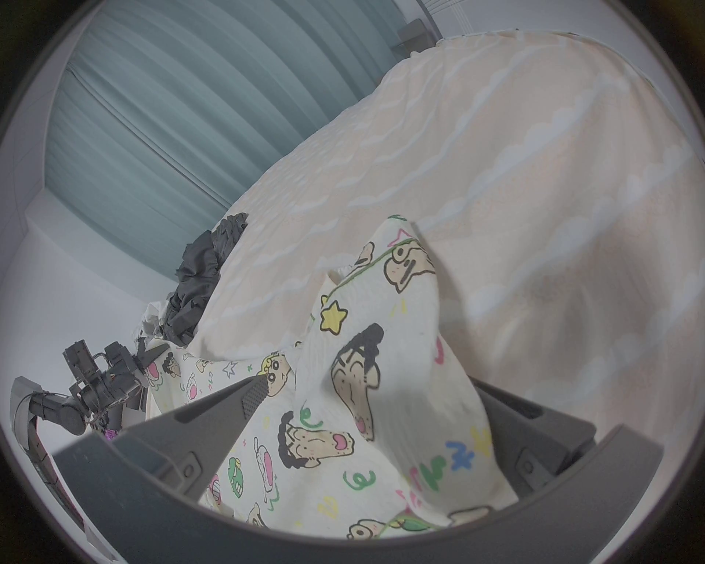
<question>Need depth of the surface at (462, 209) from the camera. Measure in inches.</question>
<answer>4.9 in</answer>
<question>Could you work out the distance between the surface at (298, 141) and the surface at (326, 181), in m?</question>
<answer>1.090 m</answer>
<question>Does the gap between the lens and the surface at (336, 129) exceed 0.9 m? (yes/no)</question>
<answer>no</answer>
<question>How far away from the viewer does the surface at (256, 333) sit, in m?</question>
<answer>0.226 m</answer>
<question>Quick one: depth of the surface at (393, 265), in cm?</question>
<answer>10.6 cm</answer>
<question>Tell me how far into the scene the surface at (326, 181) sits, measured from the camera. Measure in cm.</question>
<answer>30.2 cm</answer>
